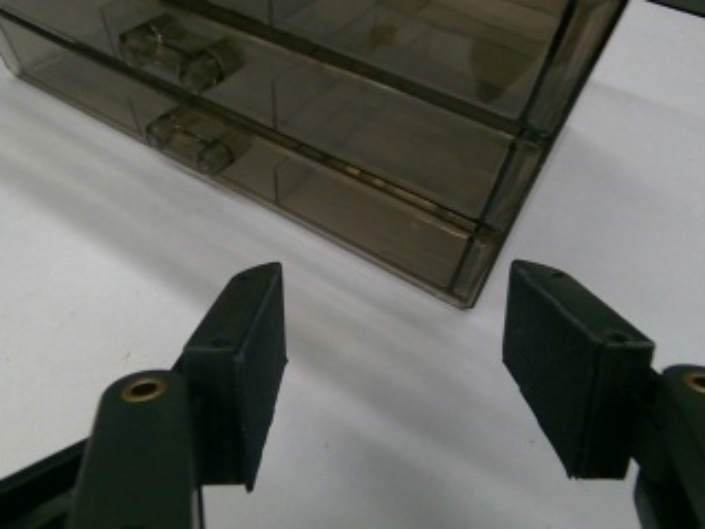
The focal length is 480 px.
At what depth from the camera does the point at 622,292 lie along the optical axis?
6.89 inches

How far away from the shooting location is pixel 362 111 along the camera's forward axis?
132mm

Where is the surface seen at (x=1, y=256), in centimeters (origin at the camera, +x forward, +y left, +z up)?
(16.3, 12.0, 0.3)

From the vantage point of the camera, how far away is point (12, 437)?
128 mm

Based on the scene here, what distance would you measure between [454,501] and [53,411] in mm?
113

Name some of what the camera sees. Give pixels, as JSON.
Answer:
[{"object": "clear handles", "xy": [181, 56]}]

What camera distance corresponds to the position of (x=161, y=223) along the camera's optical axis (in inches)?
6.99

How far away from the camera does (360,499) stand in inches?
4.96

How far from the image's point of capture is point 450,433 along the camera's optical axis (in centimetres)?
13.8

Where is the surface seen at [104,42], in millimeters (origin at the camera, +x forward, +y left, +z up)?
(171, 89, 80)

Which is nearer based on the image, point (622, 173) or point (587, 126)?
point (622, 173)

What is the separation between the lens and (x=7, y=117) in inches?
8.10

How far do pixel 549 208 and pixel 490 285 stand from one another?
0.053 meters

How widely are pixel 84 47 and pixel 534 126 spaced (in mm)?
166

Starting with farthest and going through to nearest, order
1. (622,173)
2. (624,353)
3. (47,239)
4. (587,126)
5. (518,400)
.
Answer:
(587,126) → (622,173) → (47,239) → (518,400) → (624,353)

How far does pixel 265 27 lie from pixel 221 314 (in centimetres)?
9.2

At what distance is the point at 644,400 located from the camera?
67 millimetres

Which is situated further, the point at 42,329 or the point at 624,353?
the point at 42,329
